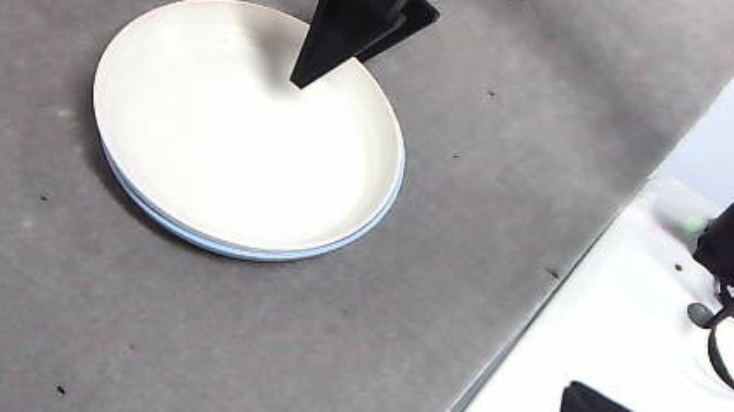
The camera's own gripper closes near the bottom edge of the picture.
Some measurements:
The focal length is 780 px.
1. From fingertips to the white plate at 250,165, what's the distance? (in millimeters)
Around 387 mm.
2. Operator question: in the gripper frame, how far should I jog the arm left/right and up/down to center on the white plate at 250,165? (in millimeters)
Left by 16 mm, then down by 73 mm.
